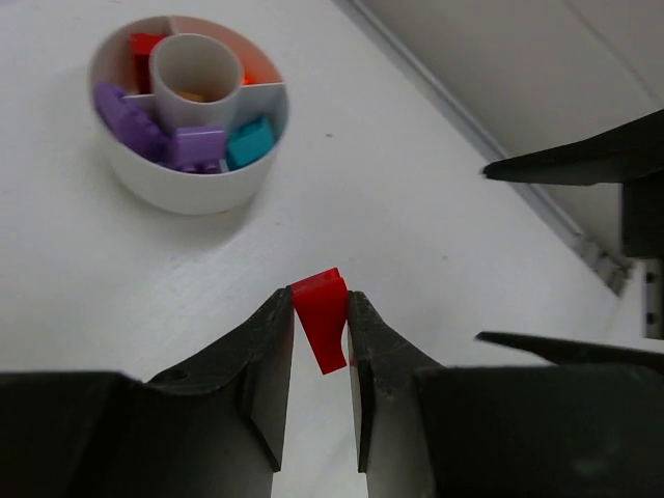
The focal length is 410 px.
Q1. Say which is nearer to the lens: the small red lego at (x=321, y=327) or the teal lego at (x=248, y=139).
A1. The small red lego

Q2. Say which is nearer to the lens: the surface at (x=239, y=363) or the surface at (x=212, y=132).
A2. The surface at (x=239, y=363)

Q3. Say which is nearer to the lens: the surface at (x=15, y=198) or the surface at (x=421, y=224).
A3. The surface at (x=15, y=198)

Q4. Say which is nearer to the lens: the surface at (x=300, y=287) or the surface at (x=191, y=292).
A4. The surface at (x=300, y=287)

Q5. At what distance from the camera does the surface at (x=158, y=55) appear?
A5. 284 millimeters

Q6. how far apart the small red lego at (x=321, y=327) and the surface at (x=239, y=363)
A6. 62 millimeters

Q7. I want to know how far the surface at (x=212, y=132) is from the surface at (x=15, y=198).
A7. 190 millimeters

